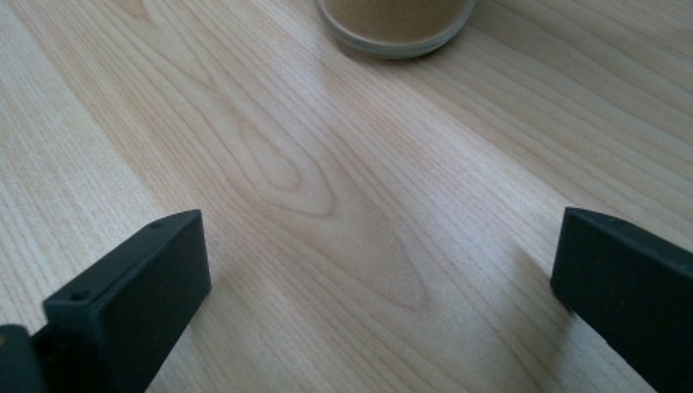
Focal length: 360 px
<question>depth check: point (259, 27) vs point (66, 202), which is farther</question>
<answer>point (259, 27)</answer>
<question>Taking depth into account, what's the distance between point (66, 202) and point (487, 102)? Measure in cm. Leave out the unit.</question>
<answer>11.4</answer>
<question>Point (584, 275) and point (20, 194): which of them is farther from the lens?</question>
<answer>point (20, 194)</answer>
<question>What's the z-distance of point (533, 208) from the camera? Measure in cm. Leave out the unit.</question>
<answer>8.7</answer>
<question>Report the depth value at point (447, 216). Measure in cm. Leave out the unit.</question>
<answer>8.6</answer>
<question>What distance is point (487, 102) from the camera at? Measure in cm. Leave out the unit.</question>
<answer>10.2</answer>
